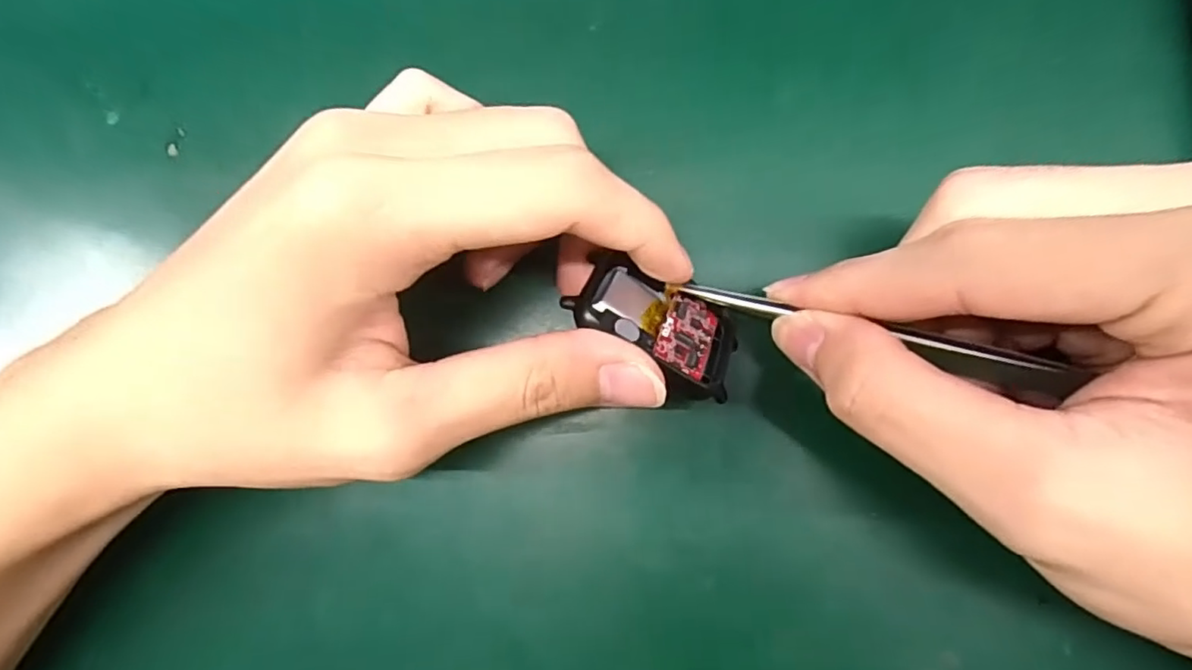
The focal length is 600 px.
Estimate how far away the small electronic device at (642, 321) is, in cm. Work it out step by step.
Edge pixels: (564, 296), (725, 402)
True size ≈ 5.2 cm
Size in the image = √((725 - 564)² + (402 - 296)²) = 193 px
Distance = focal length × true size / size in the image = 600 × 5.2 / 193 = 16.2 cm
